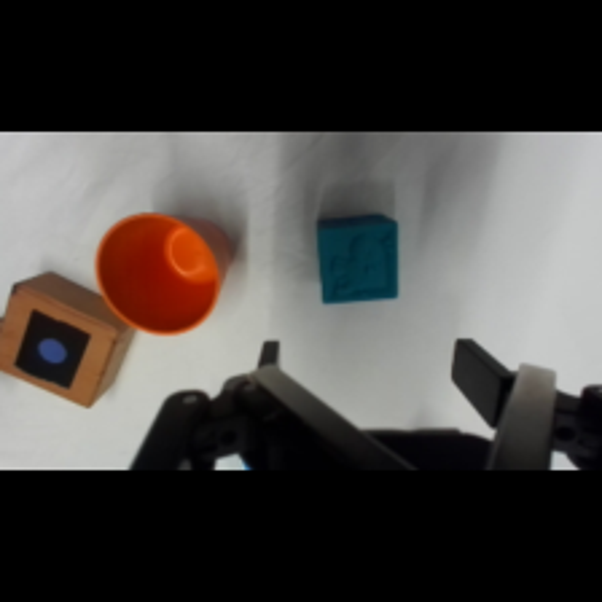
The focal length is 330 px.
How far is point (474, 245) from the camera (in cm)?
27.4
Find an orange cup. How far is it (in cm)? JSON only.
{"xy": [162, 275], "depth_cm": 26.8}
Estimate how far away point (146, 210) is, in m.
0.271
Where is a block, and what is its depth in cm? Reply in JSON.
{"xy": [57, 334], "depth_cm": 26.7}
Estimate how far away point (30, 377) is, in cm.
28.1
